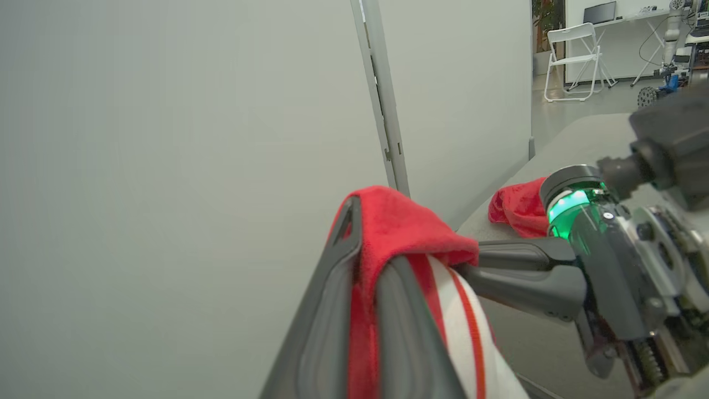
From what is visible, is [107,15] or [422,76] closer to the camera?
[107,15]

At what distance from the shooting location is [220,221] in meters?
0.536

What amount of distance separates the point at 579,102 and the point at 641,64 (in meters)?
0.729

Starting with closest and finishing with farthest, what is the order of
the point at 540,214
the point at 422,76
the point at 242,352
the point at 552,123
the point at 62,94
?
the point at 62,94
the point at 540,214
the point at 242,352
the point at 422,76
the point at 552,123

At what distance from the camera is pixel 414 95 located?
2.557ft

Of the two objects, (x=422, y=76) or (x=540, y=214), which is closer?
(x=540, y=214)

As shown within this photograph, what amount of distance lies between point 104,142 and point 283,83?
330 millimetres

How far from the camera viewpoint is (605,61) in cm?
267.5

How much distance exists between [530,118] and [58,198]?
1634 mm

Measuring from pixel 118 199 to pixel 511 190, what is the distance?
2.305 feet

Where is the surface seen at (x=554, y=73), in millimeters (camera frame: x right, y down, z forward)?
(2315, -1596, 3002)

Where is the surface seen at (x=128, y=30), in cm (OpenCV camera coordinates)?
(-34.4, -27.4, 38.1)

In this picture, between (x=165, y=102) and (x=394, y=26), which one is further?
(x=394, y=26)

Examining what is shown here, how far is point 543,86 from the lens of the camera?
3.280 meters

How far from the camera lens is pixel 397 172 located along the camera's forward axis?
815 millimetres

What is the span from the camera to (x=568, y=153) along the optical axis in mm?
789

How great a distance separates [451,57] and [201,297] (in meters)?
0.964

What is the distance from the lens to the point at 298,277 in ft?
2.202

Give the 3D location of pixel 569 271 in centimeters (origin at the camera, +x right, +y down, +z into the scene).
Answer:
(12.7, 3.6, 15.4)

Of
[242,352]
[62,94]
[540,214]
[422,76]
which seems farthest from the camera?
[422,76]

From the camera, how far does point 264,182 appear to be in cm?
57.5

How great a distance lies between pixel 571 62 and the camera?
2.728 meters

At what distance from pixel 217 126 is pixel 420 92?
22.64 inches
